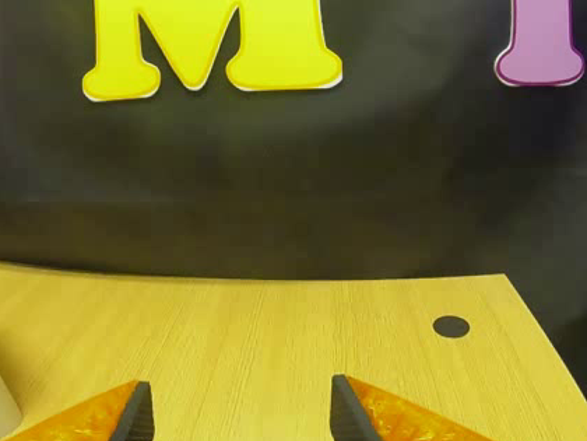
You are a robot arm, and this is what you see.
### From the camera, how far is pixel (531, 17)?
482 mm

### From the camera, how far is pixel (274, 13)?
497 mm

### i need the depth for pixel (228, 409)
480 mm

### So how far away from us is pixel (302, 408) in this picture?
485 mm

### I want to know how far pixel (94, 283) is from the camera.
732 mm

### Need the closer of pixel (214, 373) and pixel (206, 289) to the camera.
Pixel (214, 373)

